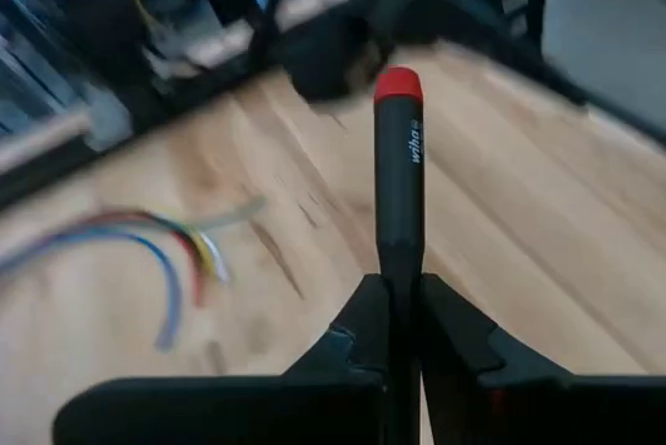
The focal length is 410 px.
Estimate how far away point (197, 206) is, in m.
0.400
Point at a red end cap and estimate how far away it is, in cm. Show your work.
Pixel: (399, 83)
Edges: (377, 84), (420, 84)
Size in pixels = 420 - 377 = 43 px
Actual size ≈ 1.2 cm
Distance = focal length * actual size / size in pixels = 410 * 1.2 / 43 = 11.4 cm
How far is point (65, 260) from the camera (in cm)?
40.0
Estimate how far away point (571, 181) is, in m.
0.309
